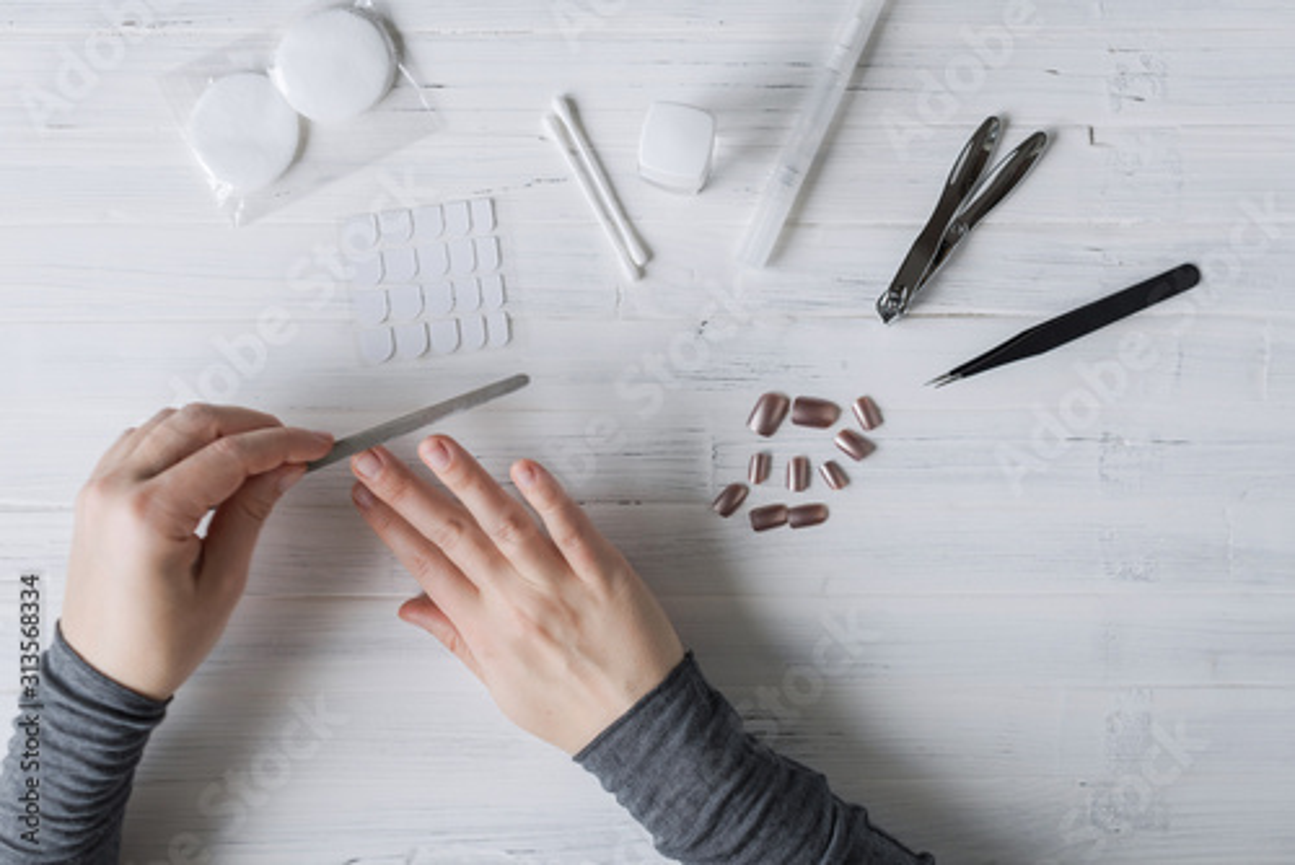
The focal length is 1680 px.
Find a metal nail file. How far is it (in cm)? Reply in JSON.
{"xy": [418, 420], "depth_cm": 64.2}
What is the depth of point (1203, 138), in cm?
68.2
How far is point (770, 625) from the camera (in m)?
0.677
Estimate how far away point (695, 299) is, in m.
0.673
